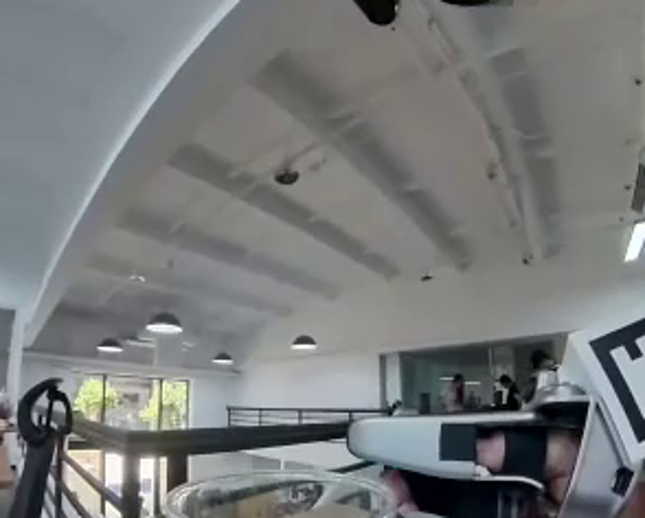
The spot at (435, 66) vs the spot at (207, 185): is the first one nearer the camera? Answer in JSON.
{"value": true}

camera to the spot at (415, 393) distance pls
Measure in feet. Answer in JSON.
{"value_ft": 21.1}

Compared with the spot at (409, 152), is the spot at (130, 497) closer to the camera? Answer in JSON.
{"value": true}

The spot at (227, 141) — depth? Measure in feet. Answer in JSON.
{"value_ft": 11.2}

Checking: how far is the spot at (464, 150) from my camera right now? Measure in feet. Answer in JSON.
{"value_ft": 11.8}

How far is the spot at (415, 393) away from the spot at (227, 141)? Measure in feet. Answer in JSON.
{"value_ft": 19.0}

